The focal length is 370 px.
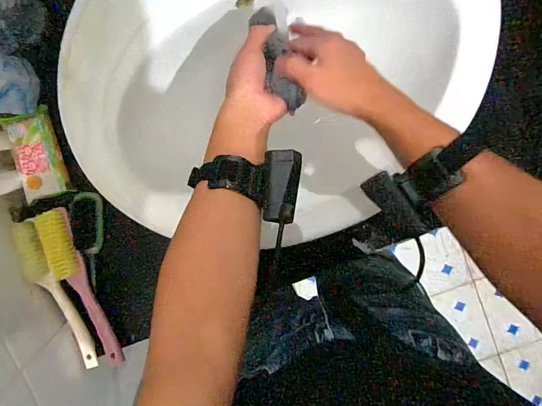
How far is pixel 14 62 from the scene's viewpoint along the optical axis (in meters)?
0.388

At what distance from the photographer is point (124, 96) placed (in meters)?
0.452

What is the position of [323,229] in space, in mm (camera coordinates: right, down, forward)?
(66, 33, 500)

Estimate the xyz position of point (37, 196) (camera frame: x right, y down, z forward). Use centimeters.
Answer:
(-30.3, -0.9, 44.5)

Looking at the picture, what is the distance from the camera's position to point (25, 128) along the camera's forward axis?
42.9 centimetres

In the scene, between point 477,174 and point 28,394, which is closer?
point 477,174

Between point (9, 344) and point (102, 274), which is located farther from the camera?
point (102, 274)

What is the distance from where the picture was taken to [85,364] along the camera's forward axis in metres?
0.499

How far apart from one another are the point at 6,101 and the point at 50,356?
1.060 ft

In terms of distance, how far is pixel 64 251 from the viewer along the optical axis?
0.463 m

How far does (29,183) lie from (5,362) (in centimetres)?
20.6

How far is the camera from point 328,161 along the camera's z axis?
54.9 cm

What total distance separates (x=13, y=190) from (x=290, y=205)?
377mm

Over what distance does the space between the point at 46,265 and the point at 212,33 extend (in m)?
0.403

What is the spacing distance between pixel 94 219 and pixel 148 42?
0.245 meters

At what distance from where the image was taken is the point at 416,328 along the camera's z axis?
1.634 feet

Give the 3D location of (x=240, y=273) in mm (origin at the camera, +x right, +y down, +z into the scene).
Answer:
(-30, 65, 348)

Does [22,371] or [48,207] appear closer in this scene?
[22,371]

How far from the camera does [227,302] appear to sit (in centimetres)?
33.3

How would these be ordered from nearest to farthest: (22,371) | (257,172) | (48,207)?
1. (257,172)
2. (22,371)
3. (48,207)

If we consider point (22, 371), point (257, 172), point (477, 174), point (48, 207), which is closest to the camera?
point (477, 174)

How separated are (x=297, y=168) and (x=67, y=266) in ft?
1.098

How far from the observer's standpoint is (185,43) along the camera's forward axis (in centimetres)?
48.4
